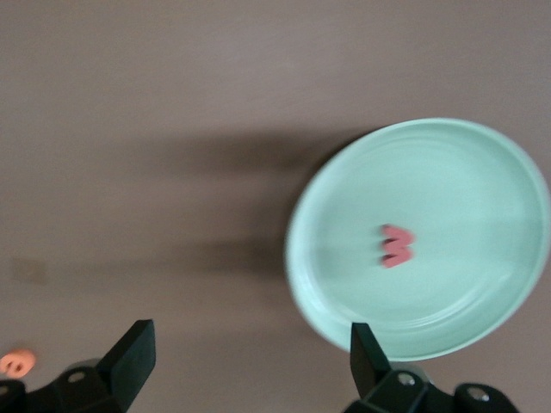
Input: Compute the depth of the surface at (523, 188) in camera coordinates.
Output: About 0.245 meters.
Input: The surface at (312, 354) and the round mint-green plate located at (482, 181): distance?
Output: About 0.206 meters.
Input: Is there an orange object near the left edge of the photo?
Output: Yes, there is.
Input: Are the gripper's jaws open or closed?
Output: They are open.
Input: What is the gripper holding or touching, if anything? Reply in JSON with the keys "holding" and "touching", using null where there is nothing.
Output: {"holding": null, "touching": null}
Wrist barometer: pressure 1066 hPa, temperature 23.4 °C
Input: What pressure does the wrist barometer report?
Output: The wrist barometer reports a pressure of 1066 hPa.
